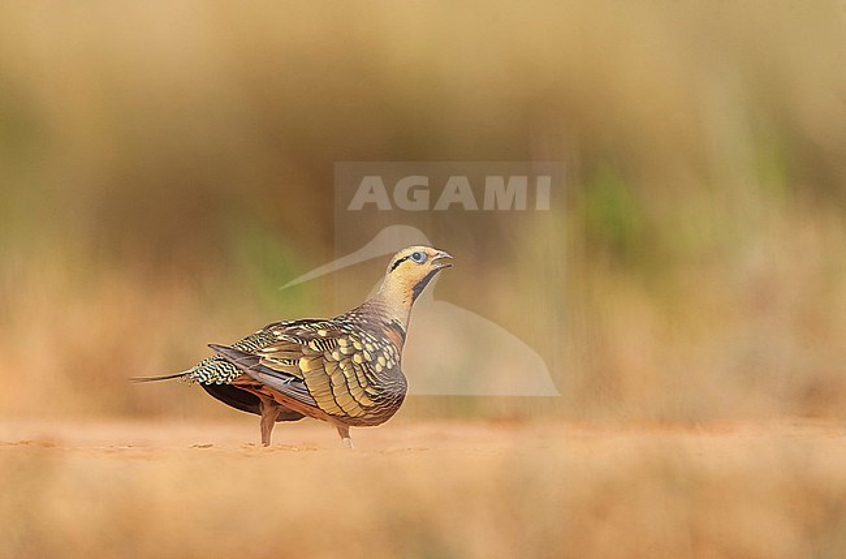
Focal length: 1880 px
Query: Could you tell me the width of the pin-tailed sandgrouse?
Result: roughly 0.4 feet
